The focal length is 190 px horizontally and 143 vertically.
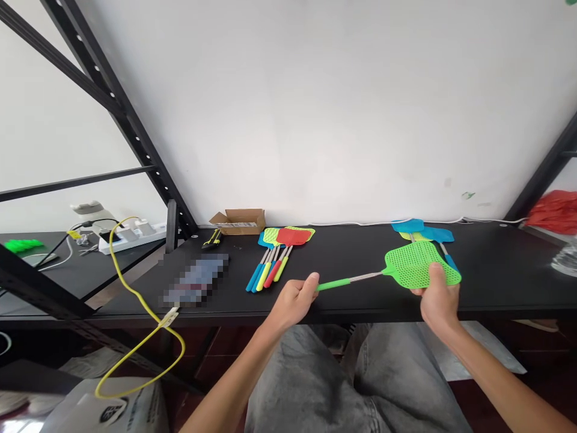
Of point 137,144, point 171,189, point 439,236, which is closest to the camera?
point 439,236

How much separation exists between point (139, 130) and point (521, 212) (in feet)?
3.902

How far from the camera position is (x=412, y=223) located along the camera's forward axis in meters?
0.591

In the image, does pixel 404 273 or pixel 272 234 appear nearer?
pixel 404 273

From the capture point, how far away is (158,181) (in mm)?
647

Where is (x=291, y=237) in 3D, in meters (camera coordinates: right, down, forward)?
(0.011, 0.086, 0.596)

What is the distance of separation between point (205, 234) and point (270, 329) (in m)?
0.550

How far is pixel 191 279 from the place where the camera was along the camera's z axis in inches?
20.57

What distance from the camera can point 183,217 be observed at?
0.732 m

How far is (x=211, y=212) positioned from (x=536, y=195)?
1.090m

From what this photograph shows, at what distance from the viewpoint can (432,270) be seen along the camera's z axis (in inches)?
11.33

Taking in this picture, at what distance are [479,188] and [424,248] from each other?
0.481 m

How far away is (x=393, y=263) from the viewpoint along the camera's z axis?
324 mm

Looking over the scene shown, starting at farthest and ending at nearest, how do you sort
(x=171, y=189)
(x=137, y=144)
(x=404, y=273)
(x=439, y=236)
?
(x=171, y=189) > (x=137, y=144) > (x=439, y=236) > (x=404, y=273)

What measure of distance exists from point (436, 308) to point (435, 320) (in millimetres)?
23

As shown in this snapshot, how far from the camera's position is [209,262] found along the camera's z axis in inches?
20.56

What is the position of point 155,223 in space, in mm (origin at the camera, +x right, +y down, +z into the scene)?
(-461, 31, 758)

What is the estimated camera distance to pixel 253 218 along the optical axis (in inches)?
27.33

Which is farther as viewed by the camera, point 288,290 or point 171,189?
point 171,189

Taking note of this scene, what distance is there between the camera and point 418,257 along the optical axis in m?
0.316

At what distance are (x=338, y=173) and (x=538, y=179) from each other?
2.020ft

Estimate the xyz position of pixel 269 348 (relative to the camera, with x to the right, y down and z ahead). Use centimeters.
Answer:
(-2.6, 25.0, 28.1)

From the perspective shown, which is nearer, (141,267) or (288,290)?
(288,290)
